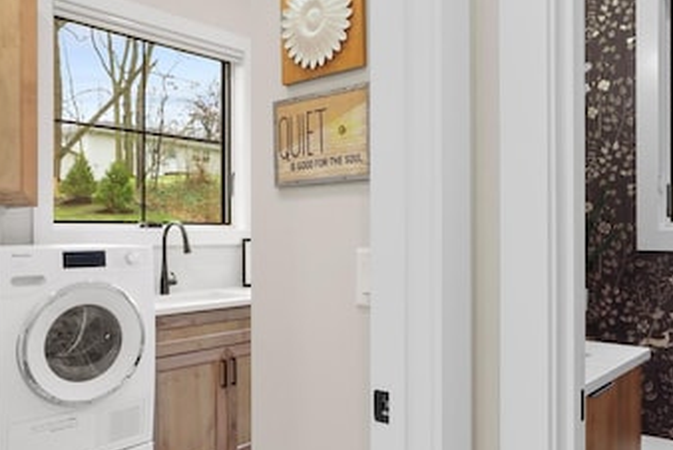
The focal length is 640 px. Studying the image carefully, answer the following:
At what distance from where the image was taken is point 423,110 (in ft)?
3.21

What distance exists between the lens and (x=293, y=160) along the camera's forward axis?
124cm

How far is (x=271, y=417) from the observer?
1.31 metres

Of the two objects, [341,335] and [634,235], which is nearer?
[341,335]

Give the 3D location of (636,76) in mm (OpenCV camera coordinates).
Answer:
(1216, -601, 2487)

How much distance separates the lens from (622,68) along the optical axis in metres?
2.54

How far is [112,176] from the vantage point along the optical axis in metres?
3.41

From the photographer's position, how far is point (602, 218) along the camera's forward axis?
2616mm

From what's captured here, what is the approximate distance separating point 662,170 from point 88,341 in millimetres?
2376

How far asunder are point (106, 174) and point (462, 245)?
2.75 meters

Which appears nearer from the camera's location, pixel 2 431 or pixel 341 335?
pixel 341 335

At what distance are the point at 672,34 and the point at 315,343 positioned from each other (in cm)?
217

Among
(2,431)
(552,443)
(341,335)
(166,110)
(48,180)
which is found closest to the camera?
(552,443)

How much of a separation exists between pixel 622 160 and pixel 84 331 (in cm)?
226

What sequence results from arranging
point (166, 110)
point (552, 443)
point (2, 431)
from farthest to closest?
1. point (166, 110)
2. point (2, 431)
3. point (552, 443)

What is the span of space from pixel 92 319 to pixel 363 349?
1826 millimetres

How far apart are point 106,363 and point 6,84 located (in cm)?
112

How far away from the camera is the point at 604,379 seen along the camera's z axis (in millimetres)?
1557

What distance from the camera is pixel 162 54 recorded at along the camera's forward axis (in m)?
3.61

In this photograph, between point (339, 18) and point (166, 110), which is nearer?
point (339, 18)

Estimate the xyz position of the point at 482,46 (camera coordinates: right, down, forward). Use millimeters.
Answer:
(244, -295, 1040)

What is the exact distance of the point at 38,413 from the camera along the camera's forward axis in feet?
7.87

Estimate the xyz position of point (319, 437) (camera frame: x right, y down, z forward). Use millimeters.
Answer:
(-28, 394, 1203)
